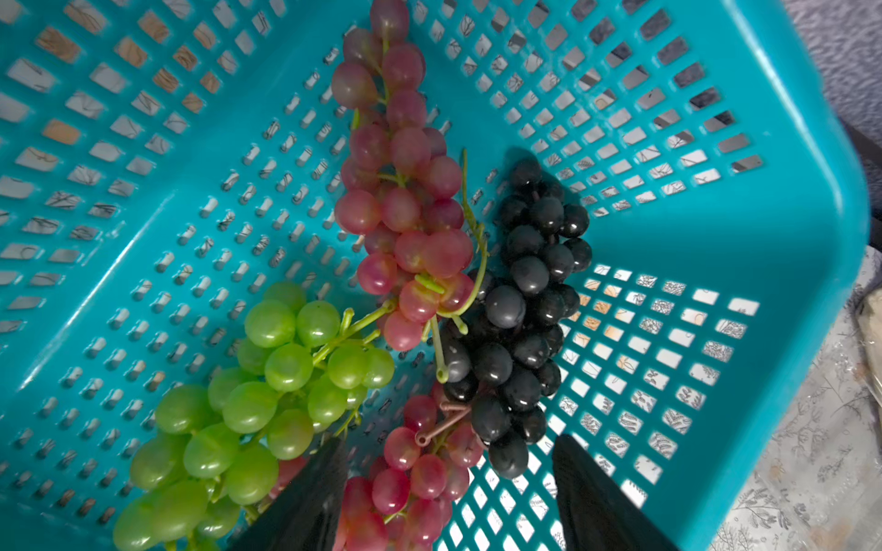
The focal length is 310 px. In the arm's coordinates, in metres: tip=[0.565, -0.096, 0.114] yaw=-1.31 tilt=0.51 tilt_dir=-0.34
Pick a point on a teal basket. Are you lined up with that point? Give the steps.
Teal basket: pixel (788, 200)
Going straight down, the gripper lands at: (400, 359)
Offset right in the picture: about 0.137 m
Offset up in the picture: about 0.074 m
Picture right, in the arm's axes = (cos(yaw), sin(yaw)) = (cos(-1.31), sin(-1.31)) = (0.258, -0.966)
Picture up, in the arm's axes = (-sin(yaw), cos(yaw)) = (0.966, 0.258)
Move = offset right * picture right + offset up * picture up = 0.137 * (0.258, -0.966) + 0.074 * (0.966, 0.258) = (0.107, -0.113) m
New position = tip + move = (0.565, -0.096) + (0.107, -0.113) = (0.672, -0.209) m
Length of the move = sqrt(0.107^2 + (-0.113)^2) = 0.156 m
Lined up (within 0.02 m)? 0.156 >= 0.02, so no
